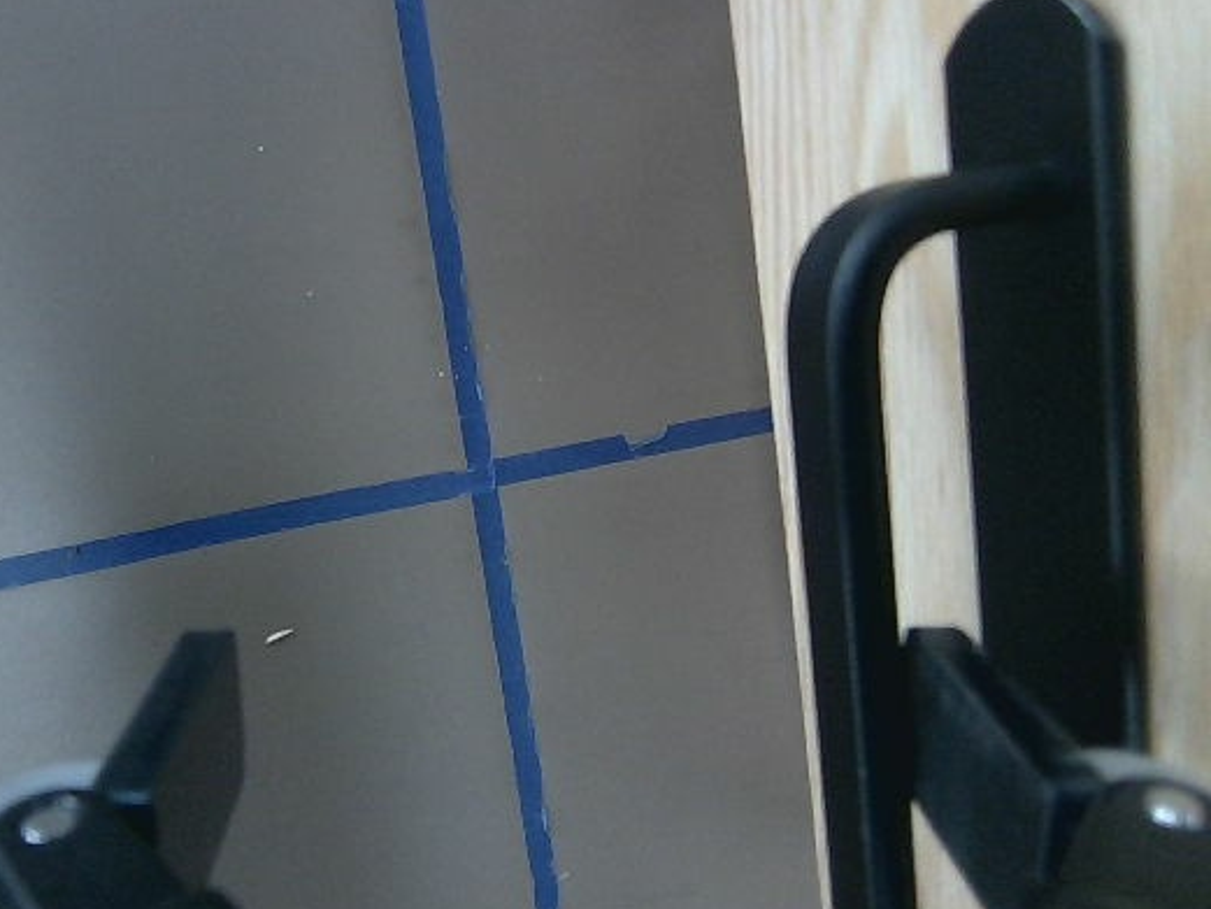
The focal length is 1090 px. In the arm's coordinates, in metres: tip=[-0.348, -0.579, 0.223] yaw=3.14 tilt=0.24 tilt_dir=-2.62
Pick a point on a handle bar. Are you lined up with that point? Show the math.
Handle bar: at (840, 538)
Spot straight below the gripper: (400, 458)
Gap right in the picture ~ 0.029 m
Gap up in the picture ~ 0.023 m (measured in the arm's xy plane; from this camera angle, the point appears below the landing spot)
Picture right, in the arm's axes = (cos(yaw), sin(yaw)) = (cos(3.14), sin(3.14)) = (-1.000, 0.002)
Picture up, in the arm's axes = (-sin(yaw), cos(yaw)) = (-0.002, -1.000)
Move = gap right * picture right + gap up * picture up = 0.029 * (-1.000, 0.002) + 0.023 * (-0.002, -1.000) = (-0.029, -0.023) m
Goal = tip + move = (-0.348, -0.579) + (-0.029, -0.023) = (-0.377, -0.602) m
Distance to move = sqrt((-0.029)**2 + (-0.023)**2) = 0.037 m
Lined up (within 0.02 m)? 0.037 >= 0.02, so no
